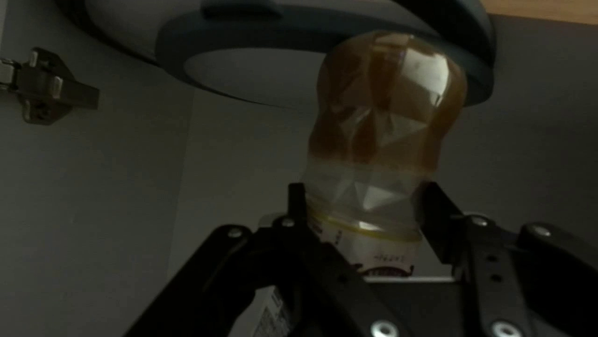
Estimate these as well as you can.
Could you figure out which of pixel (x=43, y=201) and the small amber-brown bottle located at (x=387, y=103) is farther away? pixel (x=43, y=201)
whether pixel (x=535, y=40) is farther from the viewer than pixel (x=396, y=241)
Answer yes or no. yes
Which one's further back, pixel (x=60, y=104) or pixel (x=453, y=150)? pixel (x=453, y=150)
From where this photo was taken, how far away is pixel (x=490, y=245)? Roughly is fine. 0.10 m
